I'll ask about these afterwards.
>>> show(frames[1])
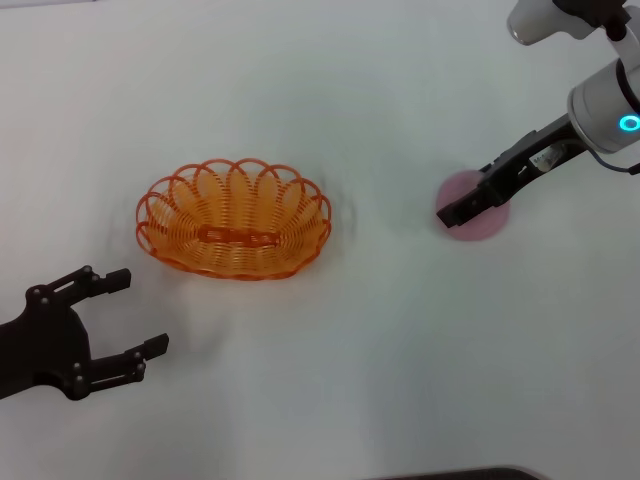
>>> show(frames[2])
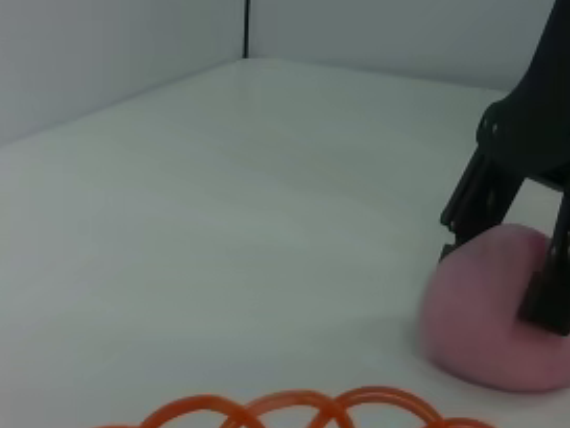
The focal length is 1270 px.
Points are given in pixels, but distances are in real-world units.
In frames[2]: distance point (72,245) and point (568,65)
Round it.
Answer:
It's about 24 centimetres.
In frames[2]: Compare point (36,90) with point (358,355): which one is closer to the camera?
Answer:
Point (358,355) is closer.
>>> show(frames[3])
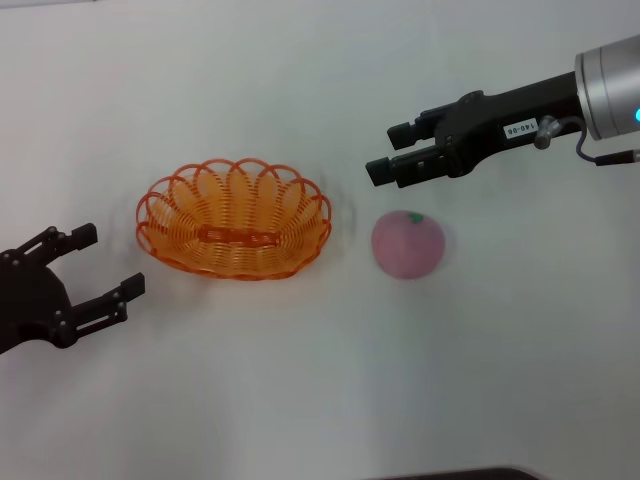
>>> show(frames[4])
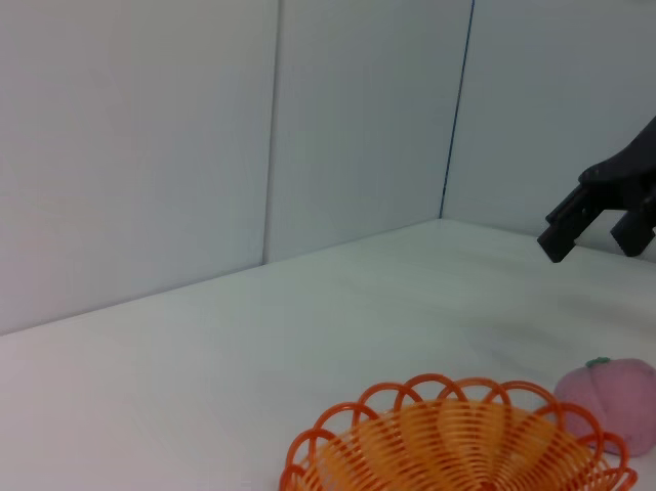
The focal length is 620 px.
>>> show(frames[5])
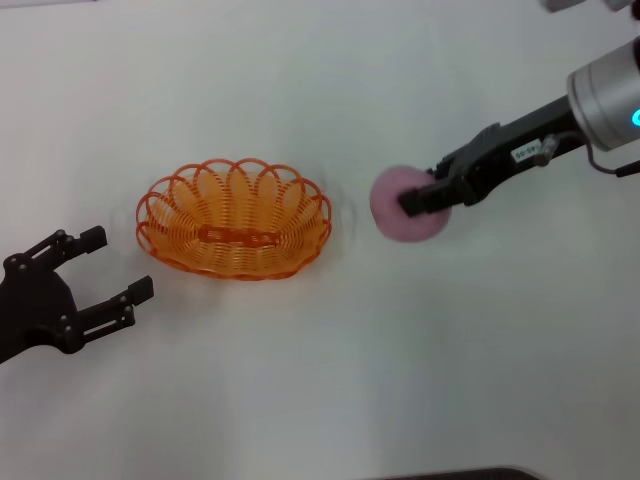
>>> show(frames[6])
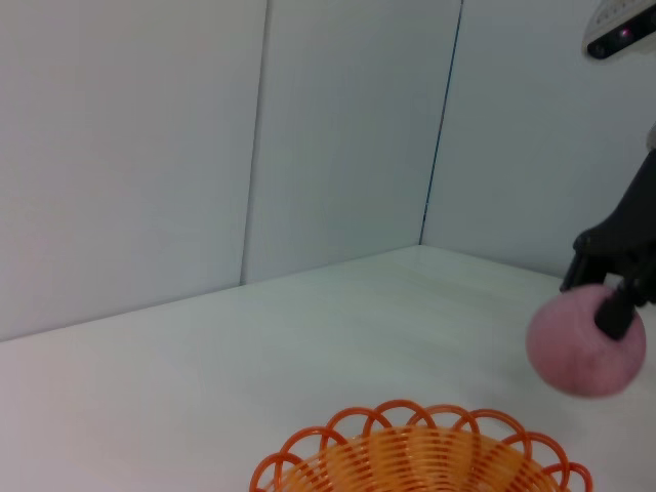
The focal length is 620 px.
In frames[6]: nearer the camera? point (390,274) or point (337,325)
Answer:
That's point (337,325).
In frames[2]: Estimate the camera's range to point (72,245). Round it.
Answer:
Estimated at 54 centimetres.
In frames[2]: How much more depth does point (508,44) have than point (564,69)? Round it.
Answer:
Roughly 40 centimetres farther from the camera.
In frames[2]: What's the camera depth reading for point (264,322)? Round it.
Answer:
Roughly 47 centimetres from the viewpoint.
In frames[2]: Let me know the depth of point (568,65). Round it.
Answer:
Point (568,65) sits about 40 centimetres away.
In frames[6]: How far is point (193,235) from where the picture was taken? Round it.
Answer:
Roughly 55 centimetres from the viewpoint.
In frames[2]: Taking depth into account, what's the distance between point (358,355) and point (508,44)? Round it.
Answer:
Somewhere around 40 centimetres.
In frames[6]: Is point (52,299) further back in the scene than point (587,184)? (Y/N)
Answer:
N
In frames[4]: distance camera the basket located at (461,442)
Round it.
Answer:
Maybe 31 centimetres.
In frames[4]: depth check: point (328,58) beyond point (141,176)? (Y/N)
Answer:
Y
